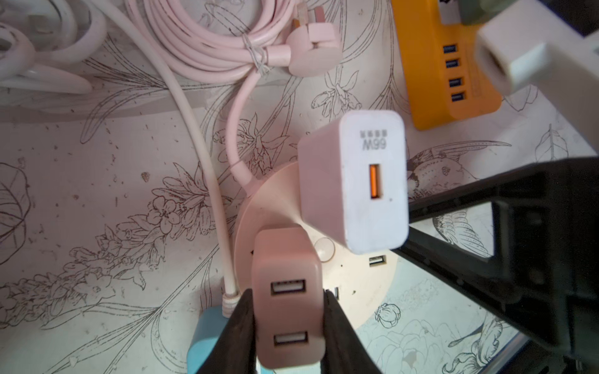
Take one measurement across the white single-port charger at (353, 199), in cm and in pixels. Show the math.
Actual size ~ 4.8 cm
Opposite edges: (349, 112), (356, 253)
Size in pixels = sqrt((356 - 349)**2 + (253 - 112)**2) = 141 px
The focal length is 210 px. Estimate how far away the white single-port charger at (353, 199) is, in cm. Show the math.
Depth = focal length * actual size / size in pixels = 210 * 4.8 / 141 = 7.1 cm
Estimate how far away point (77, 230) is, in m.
0.131
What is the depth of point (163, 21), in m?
0.135
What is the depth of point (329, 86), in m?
0.157
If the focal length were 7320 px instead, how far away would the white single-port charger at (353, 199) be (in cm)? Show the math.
Depth = focal length * actual size / size in pixels = 7320 * 4.8 / 141 = 249.2 cm
